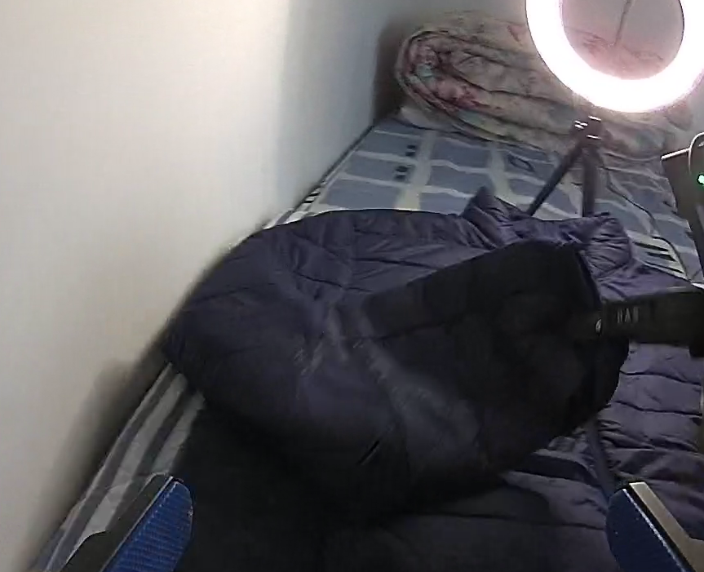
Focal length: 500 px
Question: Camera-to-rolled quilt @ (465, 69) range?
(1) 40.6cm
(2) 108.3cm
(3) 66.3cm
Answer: 2

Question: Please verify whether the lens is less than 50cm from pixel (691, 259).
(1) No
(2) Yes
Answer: 1

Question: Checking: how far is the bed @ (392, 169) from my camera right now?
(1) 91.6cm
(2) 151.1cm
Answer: 1

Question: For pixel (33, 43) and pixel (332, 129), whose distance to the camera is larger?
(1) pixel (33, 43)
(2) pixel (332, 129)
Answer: 2

